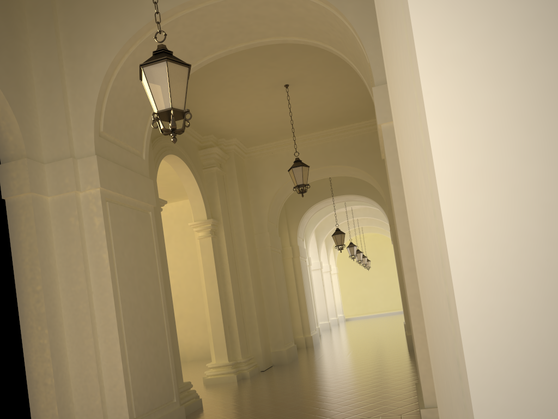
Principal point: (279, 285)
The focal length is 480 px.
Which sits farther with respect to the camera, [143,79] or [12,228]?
[12,228]

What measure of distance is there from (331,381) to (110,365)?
17.3 ft

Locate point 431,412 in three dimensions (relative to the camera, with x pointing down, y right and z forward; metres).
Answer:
(1.36, 1.63, 5.12)

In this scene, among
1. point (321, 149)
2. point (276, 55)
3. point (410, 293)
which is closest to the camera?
point (410, 293)

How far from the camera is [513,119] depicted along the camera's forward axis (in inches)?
33.4

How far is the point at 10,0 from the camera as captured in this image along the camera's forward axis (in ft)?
20.0

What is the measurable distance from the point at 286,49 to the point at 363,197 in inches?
390

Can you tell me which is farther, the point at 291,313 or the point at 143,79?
the point at 291,313

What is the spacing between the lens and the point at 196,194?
1242 centimetres

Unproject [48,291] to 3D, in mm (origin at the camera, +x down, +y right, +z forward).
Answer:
(67, -2893, 5982)

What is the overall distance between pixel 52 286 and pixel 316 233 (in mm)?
22529

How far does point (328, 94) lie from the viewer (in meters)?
11.5

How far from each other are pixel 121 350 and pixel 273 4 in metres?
4.81

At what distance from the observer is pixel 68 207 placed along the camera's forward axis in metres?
6.16

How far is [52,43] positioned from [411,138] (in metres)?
6.57

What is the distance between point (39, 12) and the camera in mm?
6294

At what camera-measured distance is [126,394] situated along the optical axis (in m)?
6.06

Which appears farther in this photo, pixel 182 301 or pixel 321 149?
pixel 182 301

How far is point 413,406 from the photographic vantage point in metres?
7.04

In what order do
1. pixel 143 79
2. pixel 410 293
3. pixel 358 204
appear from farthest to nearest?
pixel 358 204
pixel 410 293
pixel 143 79

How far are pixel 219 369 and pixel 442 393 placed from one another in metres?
11.1

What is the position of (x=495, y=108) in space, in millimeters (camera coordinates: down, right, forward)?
(-318, 388, 856)

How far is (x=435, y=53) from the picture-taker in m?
0.88
